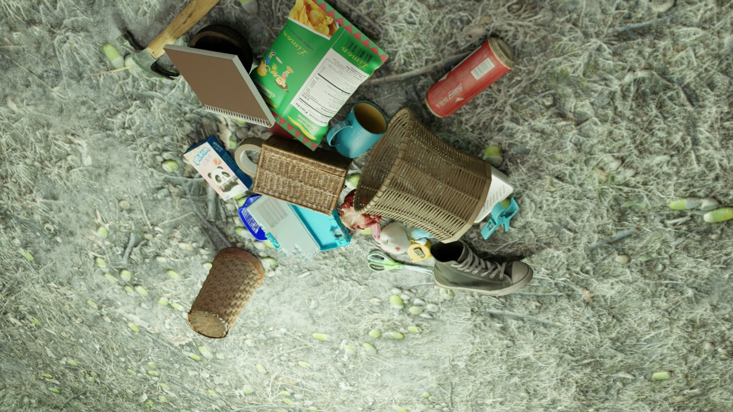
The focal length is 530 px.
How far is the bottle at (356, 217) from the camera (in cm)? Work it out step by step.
Edge pixels: (343, 200), (379, 238)
Real span parallel to the image plane ≈ 11.8 cm
Span in the image = sqrt((379 - 343)^2 + (238 - 200)^2) = 52 px
Distance = focal length * real span / span in the image = 530 * 11.8 / 52 = 120.3 cm
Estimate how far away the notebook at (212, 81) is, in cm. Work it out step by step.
Edge pixels: (164, 46), (273, 124)
Real span parallel to the image plane ≈ 26.8 cm
Span in the image = sqrt((273 - 164)^2 + (124 - 46)^2) = 134 px
Distance = focal length * real span / span in the image = 530 * 26.8 / 134 = 106.0 cm
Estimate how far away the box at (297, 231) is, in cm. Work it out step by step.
Edge pixels: (249, 214), (351, 235)
Real span parallel to the image plane ≈ 25.5 cm
Span in the image = sqrt((351 - 249)^2 + (235 - 214)^2) = 104 px
Distance = focal length * real span / span in the image = 530 * 25.5 / 104 = 130.0 cm
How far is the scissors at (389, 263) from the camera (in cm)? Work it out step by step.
Edge pixels: (367, 265), (431, 269)
Real span parallel to the image plane ≈ 16.6 cm
Span in the image = sqrt((431 - 367)^2 + (269 - 265)^2) = 64 px
Distance = focal length * real span / span in the image = 530 * 16.6 / 64 = 137.5 cm
